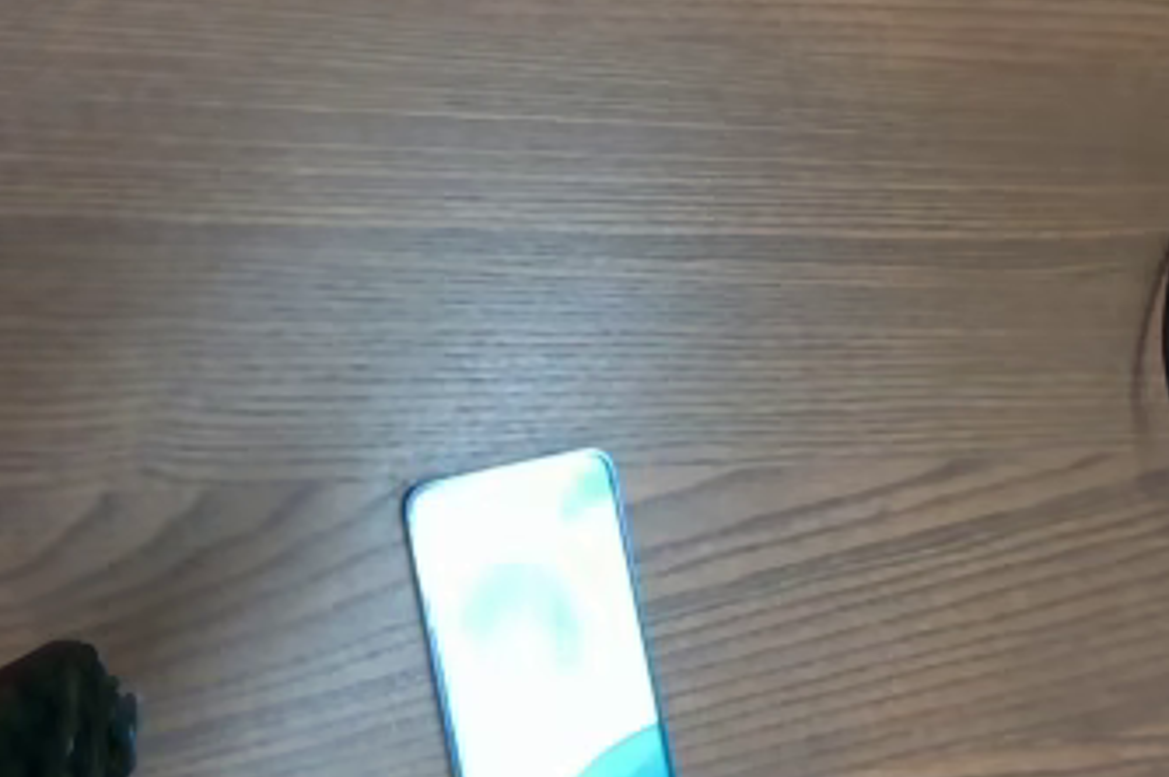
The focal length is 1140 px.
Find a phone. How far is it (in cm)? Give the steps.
Pixel: (523, 565)
Edges: (445, 712), (648, 673)
Size in pixels = sqrt((648 - 445)**2 + (712 - 673)**2) = 207 px
Physical size ~ 7.2 cm
Distance from the camera = focal length * physical size / size in pixels = 1140 * 7.2 / 207 = 39.7 cm
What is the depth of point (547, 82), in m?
0.444
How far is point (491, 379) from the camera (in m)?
0.417
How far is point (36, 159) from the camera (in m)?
0.375
